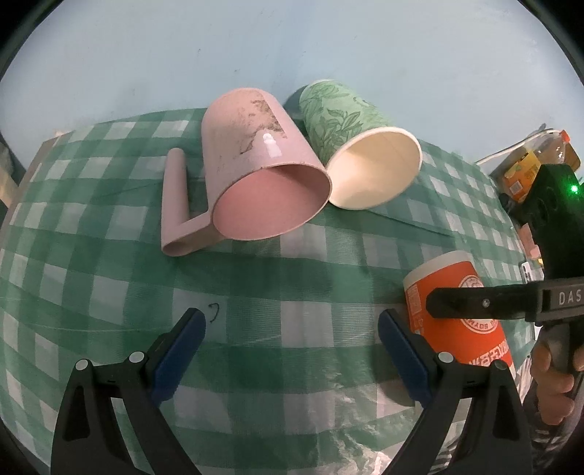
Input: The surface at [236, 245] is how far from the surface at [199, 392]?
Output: 0.102 m
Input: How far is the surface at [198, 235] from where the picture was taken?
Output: 0.127 m
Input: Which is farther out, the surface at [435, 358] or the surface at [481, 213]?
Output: The surface at [481, 213]
